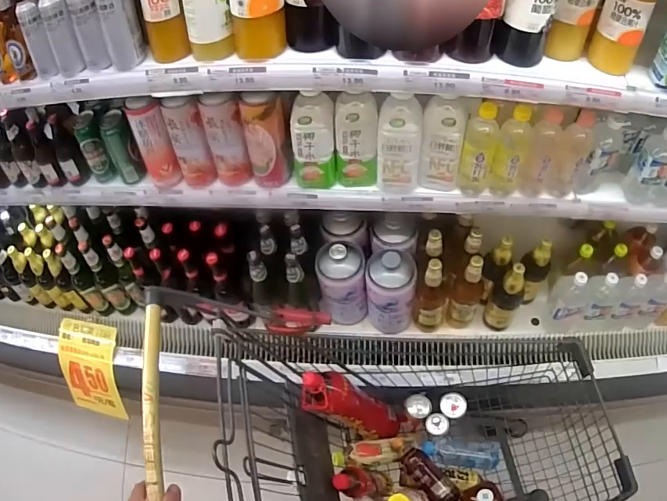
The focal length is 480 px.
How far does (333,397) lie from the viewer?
892 millimetres

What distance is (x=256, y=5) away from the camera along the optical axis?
62.3 centimetres

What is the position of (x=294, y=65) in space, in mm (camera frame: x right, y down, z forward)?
(-71, -272, 687)

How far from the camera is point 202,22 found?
0.656 metres

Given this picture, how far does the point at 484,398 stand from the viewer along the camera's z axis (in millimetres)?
1046

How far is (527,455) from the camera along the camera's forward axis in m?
0.966

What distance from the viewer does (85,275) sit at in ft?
3.580

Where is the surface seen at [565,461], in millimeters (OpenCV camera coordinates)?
(489, 486, 907)

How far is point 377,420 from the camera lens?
95.8cm

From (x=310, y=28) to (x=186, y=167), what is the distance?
386 millimetres

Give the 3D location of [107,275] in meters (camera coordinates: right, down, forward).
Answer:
(-0.570, 0.063, 1.098)

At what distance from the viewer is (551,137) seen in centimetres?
77.1

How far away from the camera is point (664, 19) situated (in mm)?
570
